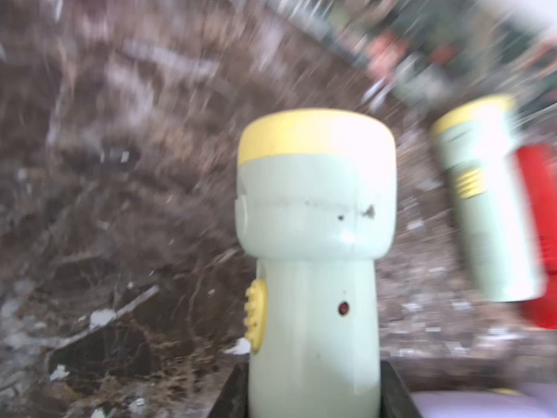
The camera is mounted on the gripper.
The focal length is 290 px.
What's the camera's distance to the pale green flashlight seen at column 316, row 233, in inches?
2.5 inches
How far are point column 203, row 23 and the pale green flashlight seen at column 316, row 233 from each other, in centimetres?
16.8 centimetres
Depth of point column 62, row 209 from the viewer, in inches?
5.6 inches
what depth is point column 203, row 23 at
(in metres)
0.182 metres
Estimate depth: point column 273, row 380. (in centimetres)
6.7 centimetres
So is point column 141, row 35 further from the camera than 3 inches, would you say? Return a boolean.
true
